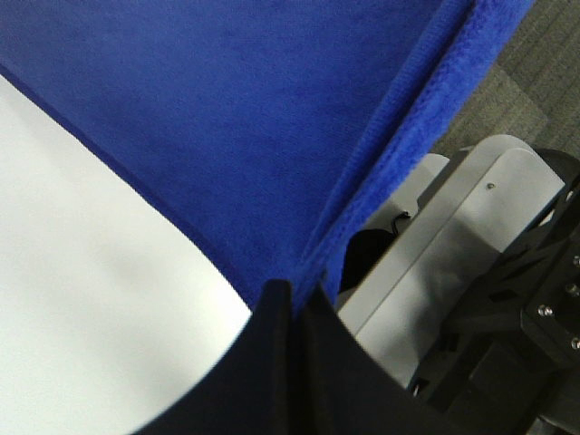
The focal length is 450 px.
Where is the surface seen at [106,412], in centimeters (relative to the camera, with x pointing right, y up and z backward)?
(-12.4, -14.6, -30.7)

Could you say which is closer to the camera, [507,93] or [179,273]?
[179,273]

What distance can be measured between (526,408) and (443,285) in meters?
0.161

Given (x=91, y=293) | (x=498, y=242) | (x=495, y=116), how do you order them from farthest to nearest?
1. (x=495, y=116)
2. (x=498, y=242)
3. (x=91, y=293)

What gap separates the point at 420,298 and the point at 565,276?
206 mm

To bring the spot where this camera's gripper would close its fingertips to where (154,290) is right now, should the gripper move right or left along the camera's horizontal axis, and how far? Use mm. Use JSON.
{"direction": "left", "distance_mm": 95}

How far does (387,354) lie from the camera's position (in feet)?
1.740

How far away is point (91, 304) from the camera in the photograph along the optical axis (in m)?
0.308

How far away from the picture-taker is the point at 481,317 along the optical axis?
1.378 ft

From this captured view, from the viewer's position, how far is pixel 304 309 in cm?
10.0

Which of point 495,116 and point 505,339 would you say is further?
point 495,116

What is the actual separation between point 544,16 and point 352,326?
3.394 ft

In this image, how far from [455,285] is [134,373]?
15.44 inches

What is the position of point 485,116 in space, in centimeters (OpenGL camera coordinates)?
(48.2, 19.9, -110.4)

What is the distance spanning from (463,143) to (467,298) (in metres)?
0.660

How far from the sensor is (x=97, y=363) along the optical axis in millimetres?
307

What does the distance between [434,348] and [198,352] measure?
1.051 ft

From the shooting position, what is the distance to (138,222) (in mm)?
318

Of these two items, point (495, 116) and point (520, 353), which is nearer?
point (520, 353)

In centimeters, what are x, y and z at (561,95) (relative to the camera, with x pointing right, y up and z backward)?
(69.8, 26.1, -115.4)

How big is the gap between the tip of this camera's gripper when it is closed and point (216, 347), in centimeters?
22.6

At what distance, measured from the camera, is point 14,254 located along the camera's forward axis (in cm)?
30.0

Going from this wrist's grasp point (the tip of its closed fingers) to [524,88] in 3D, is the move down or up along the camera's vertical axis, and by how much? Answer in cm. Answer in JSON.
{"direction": "up", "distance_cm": 30.6}

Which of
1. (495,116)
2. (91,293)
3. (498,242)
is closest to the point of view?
(91,293)

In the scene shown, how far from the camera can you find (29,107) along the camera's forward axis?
0.309 m

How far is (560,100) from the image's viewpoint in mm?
1152

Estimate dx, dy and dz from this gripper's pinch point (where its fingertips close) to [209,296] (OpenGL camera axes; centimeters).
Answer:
(-5.7, -4.1, -20.6)
